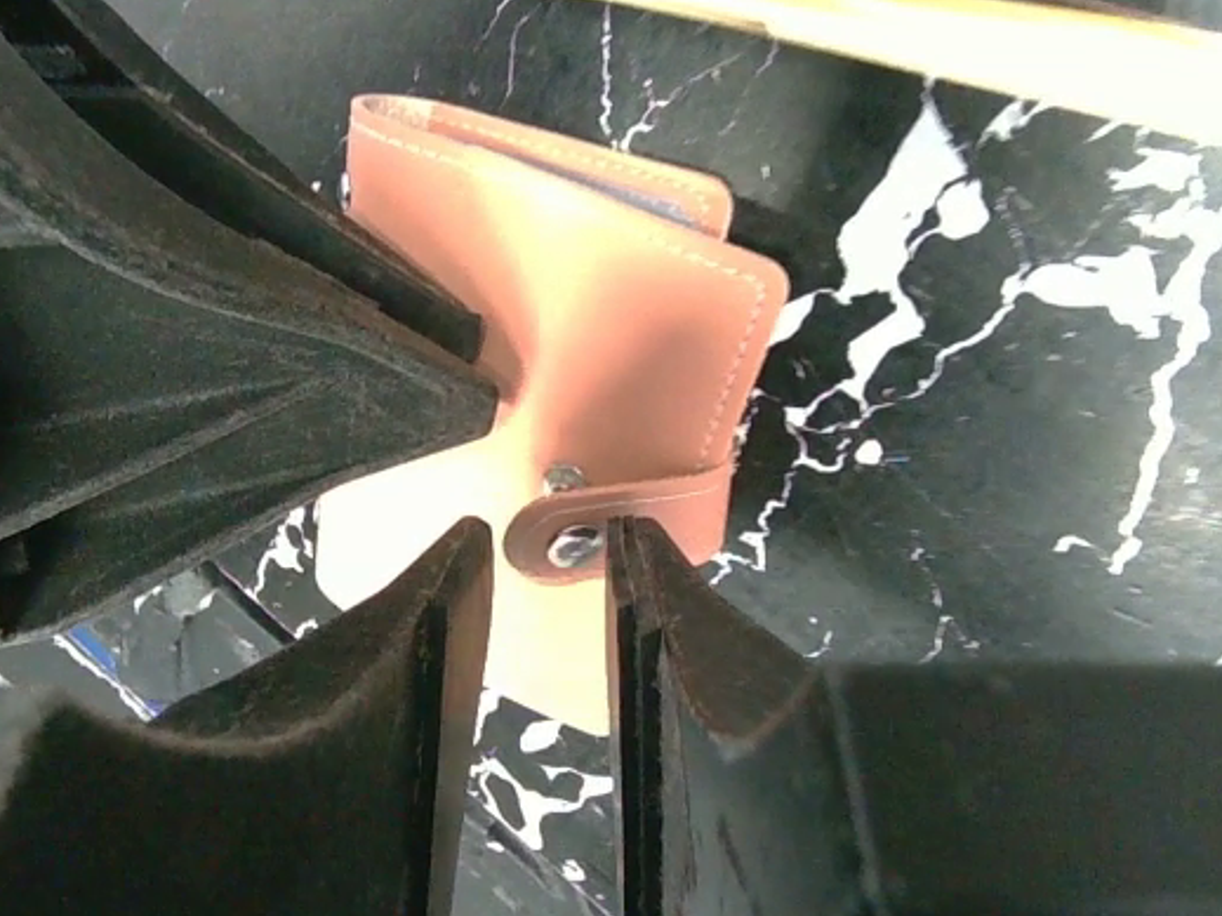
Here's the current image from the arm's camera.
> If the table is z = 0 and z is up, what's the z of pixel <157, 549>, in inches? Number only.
3.0
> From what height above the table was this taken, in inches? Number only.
5.9
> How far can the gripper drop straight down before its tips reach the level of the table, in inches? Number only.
1.4
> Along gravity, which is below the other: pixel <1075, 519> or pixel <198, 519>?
pixel <1075, 519>
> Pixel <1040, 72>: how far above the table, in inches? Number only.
1.7
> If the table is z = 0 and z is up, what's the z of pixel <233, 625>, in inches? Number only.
0.0
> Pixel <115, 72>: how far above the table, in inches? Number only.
2.7
